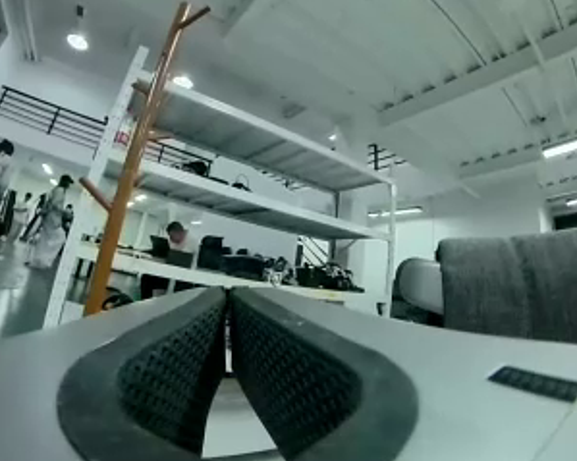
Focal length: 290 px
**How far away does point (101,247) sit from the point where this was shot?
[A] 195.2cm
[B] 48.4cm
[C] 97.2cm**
[B] 48.4cm

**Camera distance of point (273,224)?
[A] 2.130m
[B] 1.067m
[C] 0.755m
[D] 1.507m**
[A] 2.130m

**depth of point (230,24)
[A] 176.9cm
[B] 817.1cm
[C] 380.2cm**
[A] 176.9cm

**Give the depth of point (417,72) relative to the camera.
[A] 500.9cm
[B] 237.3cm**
[B] 237.3cm

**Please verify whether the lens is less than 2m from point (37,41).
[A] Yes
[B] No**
[B] No

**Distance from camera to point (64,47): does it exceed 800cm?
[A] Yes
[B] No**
[B] No

